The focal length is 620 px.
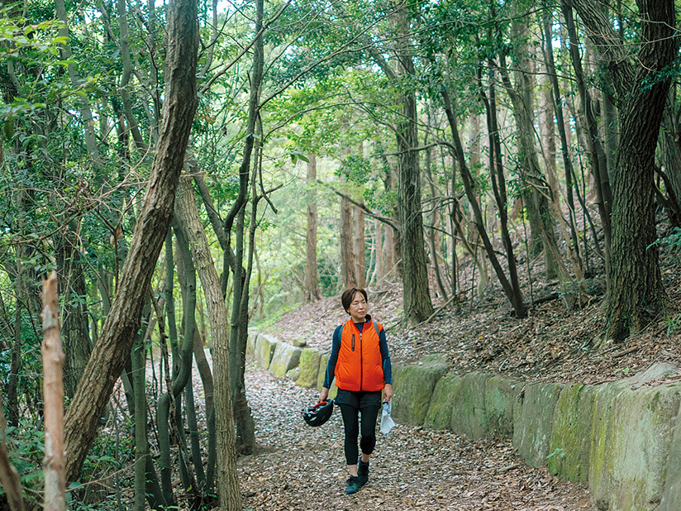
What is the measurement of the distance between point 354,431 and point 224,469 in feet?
3.99

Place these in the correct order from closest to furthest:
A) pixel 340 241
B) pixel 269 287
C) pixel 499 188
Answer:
1. pixel 499 188
2. pixel 340 241
3. pixel 269 287

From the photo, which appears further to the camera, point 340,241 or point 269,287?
point 269,287

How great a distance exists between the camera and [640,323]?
5933mm

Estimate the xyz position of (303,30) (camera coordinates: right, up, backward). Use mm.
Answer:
(-440, 2693, -7457)

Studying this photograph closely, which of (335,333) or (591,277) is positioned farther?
(591,277)

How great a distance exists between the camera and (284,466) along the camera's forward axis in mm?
7416

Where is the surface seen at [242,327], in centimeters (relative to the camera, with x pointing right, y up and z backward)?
(-113, -82, -718)

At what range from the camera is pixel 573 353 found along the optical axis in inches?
259

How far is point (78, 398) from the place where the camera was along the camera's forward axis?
347cm

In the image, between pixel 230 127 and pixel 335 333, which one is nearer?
pixel 335 333

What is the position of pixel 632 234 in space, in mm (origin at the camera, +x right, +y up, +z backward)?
(2789, 201, -5983)

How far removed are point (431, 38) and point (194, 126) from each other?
9.97 ft

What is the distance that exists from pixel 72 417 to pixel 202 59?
467 cm

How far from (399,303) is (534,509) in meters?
10.0

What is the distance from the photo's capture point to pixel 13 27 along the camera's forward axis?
3.22 meters

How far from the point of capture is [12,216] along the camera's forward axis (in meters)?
4.70

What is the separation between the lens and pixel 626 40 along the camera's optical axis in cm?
710

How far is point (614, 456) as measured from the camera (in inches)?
172

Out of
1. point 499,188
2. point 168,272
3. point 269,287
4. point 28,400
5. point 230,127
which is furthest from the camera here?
point 269,287

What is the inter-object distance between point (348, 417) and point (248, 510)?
4.73ft

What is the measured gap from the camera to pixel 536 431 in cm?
583

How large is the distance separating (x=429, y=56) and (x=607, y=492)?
509 centimetres
